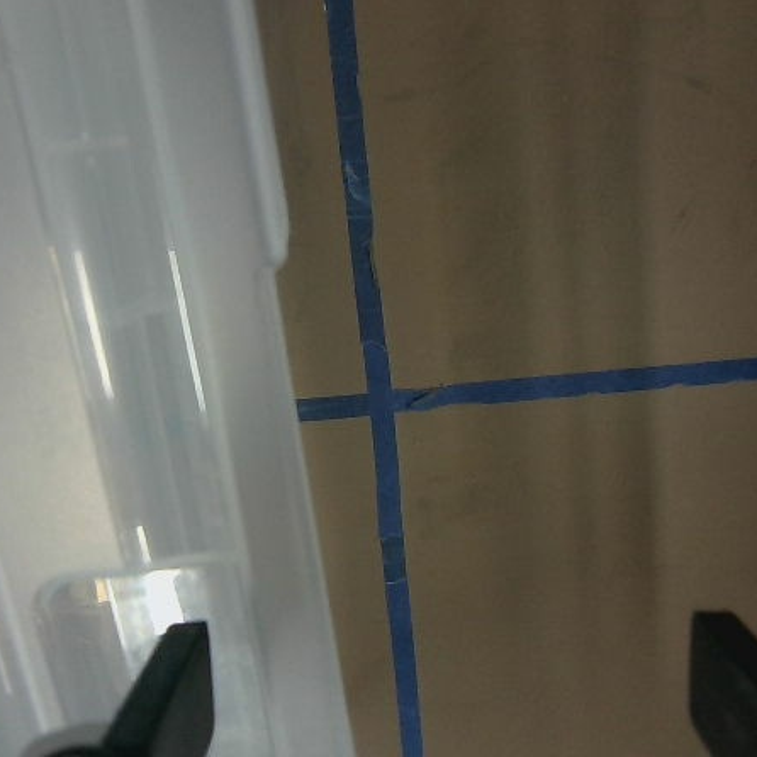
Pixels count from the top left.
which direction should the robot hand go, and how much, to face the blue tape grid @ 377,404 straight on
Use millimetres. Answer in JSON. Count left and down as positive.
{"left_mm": 16, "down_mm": -16}

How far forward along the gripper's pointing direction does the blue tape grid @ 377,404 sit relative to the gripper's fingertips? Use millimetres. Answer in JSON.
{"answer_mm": 168}

